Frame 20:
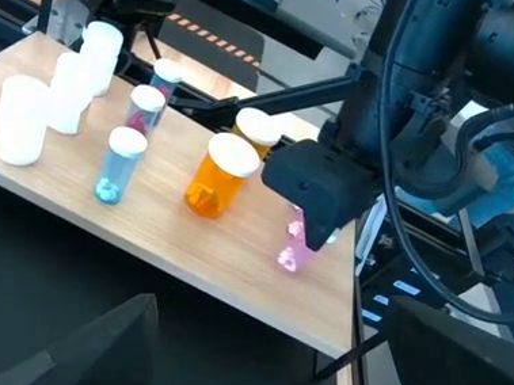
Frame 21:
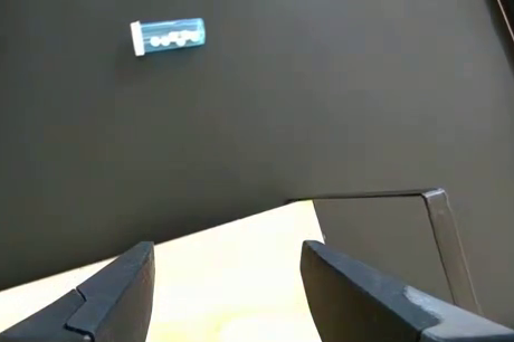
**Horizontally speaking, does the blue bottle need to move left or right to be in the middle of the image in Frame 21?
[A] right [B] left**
A

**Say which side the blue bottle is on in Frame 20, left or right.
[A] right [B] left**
B

